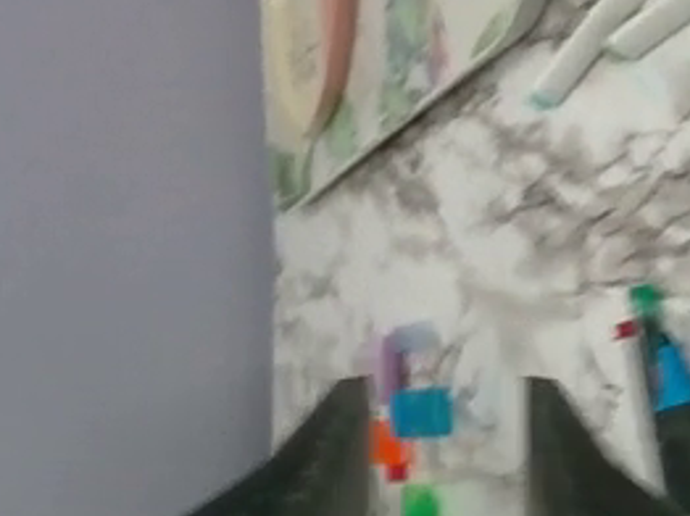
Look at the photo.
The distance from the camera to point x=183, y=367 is 92.6 cm.
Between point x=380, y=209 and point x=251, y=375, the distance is 34.0 cm.
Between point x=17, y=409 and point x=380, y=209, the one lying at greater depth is point x=17, y=409.
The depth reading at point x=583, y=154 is 41.5 cm.
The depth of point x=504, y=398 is 48.4 cm.
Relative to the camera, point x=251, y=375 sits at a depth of 94.4 cm.
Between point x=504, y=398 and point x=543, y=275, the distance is 7.0 cm.
